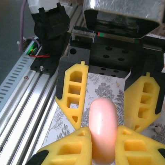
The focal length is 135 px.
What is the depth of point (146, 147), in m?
0.064
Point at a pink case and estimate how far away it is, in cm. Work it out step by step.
Location: (101, 115)
Opposite edges: (90, 131), (116, 131)
Size in the image = 116 - 90 = 26 px
Real size ~ 1.6 cm
Distance = focal length * real size / size in the image = 135 * 1.6 / 26 = 8.3 cm
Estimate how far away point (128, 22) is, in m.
0.075
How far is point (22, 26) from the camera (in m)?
0.320
